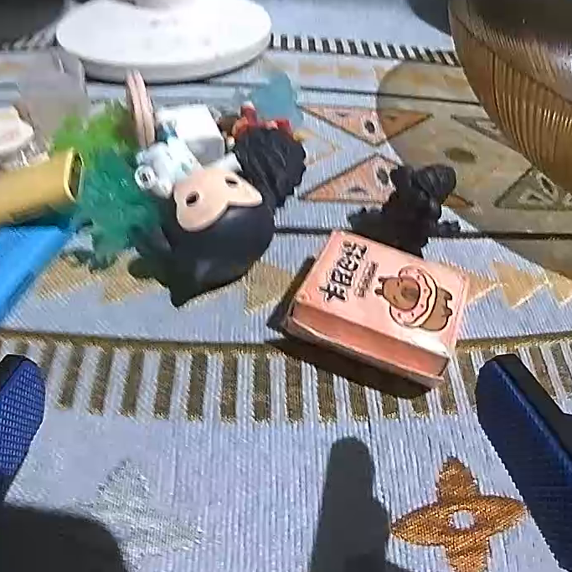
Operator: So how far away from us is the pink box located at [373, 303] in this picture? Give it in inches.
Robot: 6.6 in
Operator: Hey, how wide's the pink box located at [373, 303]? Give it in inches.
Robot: 2.3 in
